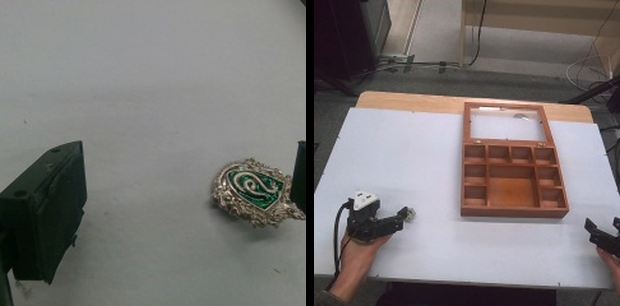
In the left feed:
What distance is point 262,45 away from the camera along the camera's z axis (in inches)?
7.37

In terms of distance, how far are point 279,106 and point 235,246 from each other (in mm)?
90

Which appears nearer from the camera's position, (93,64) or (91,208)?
(91,208)

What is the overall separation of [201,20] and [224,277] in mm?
165

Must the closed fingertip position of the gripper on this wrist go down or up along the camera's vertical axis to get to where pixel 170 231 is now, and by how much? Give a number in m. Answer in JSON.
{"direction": "down", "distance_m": 0.030}

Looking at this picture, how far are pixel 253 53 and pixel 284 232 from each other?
0.118m

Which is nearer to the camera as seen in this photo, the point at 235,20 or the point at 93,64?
the point at 93,64

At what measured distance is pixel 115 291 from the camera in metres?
0.099

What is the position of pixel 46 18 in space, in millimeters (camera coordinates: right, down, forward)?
(-64, -81, 168)

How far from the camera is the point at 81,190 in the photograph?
0.294ft

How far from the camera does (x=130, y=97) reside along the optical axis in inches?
5.74

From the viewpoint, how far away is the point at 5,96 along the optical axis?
0.135 metres

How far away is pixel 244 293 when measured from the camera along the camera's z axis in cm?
10.5

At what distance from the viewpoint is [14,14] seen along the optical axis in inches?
6.55

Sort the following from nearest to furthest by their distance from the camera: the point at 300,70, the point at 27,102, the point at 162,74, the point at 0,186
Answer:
the point at 0,186, the point at 27,102, the point at 162,74, the point at 300,70

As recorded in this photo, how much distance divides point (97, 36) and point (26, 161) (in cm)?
9.0

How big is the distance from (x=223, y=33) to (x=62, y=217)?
16.6cm

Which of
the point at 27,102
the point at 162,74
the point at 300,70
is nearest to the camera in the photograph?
the point at 27,102

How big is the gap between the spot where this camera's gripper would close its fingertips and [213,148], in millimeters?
31

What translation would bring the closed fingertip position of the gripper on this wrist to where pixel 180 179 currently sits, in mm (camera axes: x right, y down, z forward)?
(-1, 10, 15)

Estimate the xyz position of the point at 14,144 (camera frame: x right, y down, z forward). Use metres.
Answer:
(-0.061, -0.004, 0.123)

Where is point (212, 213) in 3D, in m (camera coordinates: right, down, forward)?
(0.026, 0.026, 0.120)

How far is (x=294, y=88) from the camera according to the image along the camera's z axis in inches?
6.68

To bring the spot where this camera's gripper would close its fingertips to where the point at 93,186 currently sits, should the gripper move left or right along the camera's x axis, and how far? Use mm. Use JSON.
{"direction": "left", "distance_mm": 38}

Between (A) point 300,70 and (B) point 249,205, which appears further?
(A) point 300,70

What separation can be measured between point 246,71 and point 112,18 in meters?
0.092

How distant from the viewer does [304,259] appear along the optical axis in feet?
0.378
